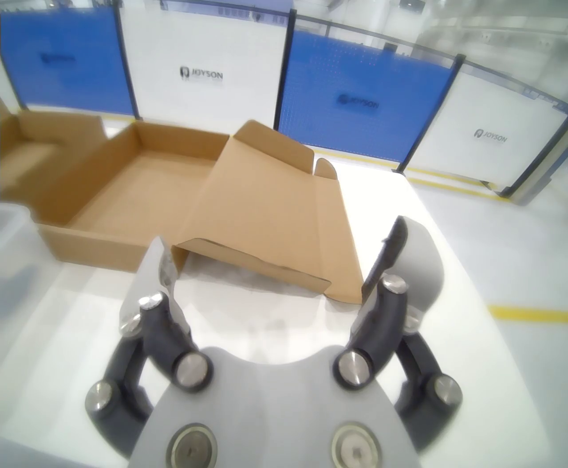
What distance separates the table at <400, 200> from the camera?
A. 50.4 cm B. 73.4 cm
A
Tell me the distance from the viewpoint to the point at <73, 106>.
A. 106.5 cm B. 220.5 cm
B
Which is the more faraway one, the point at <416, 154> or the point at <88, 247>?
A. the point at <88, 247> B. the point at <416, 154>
B
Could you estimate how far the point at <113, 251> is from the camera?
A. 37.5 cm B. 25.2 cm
B
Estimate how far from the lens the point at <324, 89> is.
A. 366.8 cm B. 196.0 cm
B
